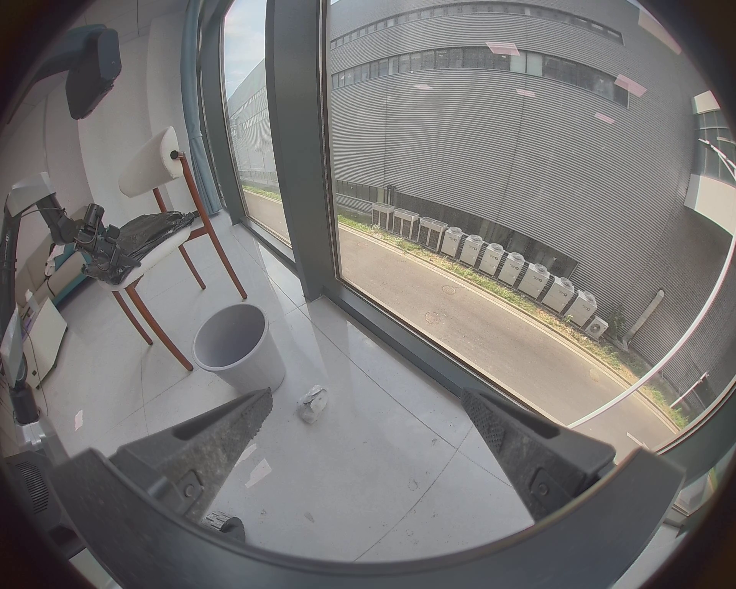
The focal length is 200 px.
In this image, the depth of pixel [331, 278] is roughly 0.903m.
Pixel [512, 213] and pixel [377, 264] are 0.459m apart.
Seen from the camera, pixel [512, 213] lies at a depth of 0.348m.
Pixel [402, 115] sits 0.387m from the camera.
Pixel [377, 264] has a depth from the camera of 0.711m.
